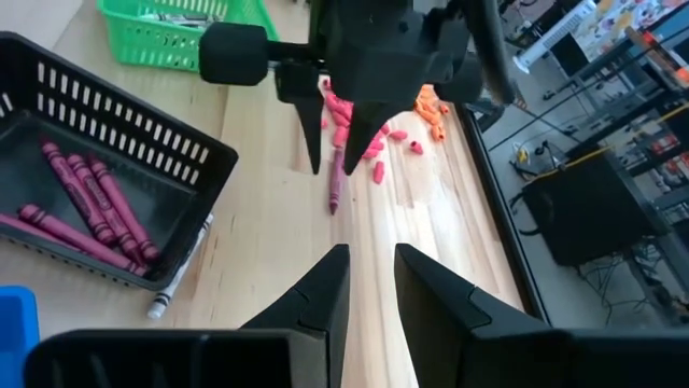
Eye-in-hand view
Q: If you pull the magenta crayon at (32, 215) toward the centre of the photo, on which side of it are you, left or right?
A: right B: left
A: A: right
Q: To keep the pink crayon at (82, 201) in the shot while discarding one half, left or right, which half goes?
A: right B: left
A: A: right
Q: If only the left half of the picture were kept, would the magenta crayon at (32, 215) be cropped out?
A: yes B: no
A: B: no
